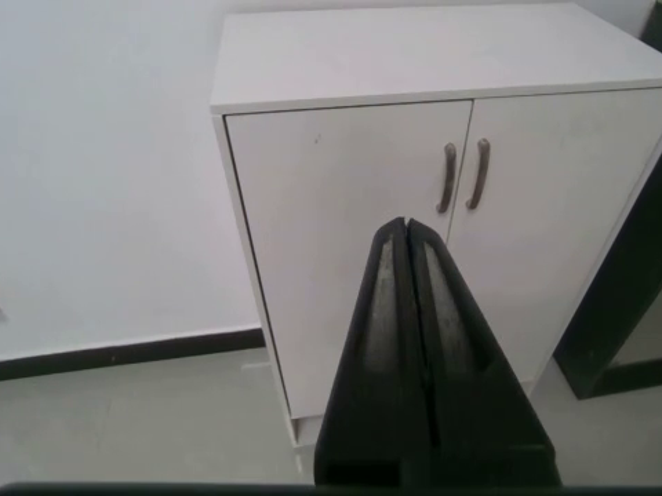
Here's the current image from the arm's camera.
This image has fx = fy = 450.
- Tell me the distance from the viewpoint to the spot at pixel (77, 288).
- I'd say 0.978 meters.
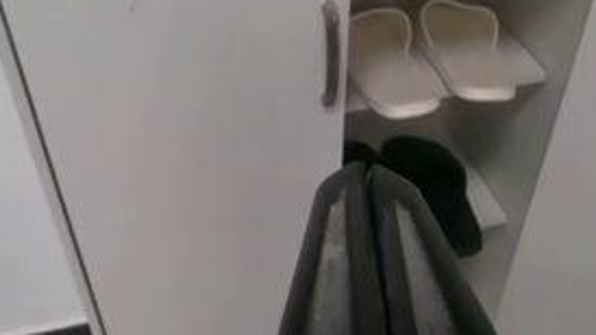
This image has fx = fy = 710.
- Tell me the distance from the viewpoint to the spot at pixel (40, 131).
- I'd say 0.552 meters.
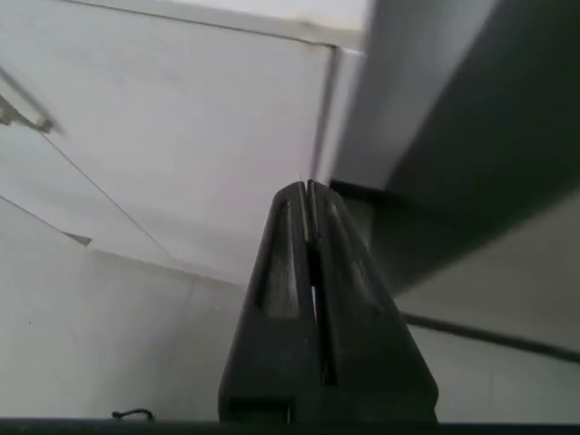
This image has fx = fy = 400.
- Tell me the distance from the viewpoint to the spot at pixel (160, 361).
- I'd say 0.954 meters.
